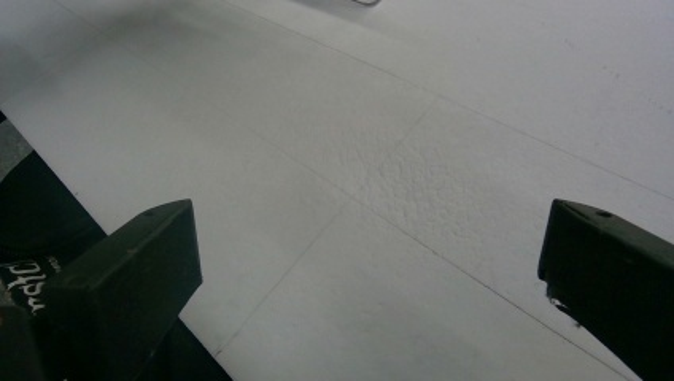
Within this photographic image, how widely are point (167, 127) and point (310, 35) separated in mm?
131

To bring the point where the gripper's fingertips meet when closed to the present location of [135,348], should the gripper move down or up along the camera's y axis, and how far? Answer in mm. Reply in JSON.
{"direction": "down", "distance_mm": 23}

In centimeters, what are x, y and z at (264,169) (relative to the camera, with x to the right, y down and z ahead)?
(-4.5, -1.3, 22.0)

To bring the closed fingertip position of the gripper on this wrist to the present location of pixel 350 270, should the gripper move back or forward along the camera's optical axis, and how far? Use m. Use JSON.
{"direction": "forward", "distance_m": 0.068}

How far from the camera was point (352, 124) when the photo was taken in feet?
0.740

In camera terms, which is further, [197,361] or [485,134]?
[485,134]

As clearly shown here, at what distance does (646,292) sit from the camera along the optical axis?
0.065m

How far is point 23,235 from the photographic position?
251 mm

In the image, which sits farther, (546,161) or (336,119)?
(336,119)

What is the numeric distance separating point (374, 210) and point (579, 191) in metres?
0.109

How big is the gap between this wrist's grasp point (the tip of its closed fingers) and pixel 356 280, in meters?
0.076

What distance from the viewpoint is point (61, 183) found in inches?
10.49

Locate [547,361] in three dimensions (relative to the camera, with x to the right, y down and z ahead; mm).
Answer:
(91, 74, 148)

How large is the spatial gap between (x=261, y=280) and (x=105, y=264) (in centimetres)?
13.0

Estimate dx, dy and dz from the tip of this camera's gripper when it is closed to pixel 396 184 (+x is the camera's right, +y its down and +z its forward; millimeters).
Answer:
(26, -9, 88)

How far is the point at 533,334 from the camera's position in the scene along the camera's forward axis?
0.504 ft

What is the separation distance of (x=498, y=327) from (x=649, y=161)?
126 mm

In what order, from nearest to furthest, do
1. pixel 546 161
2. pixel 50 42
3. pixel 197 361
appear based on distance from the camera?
pixel 197 361, pixel 546 161, pixel 50 42

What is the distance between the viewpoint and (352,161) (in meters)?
0.212

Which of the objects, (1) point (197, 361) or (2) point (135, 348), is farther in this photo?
(1) point (197, 361)

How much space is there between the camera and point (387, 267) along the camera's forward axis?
0.178 m

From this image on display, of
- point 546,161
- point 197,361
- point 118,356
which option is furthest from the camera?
point 546,161

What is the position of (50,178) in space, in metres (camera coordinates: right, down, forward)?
(-0.229, -0.009, 0.274)

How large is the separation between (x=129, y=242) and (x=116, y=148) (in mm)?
219

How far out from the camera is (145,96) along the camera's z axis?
271mm

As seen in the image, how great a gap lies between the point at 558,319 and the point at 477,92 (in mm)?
140

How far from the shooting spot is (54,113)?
0.277 meters
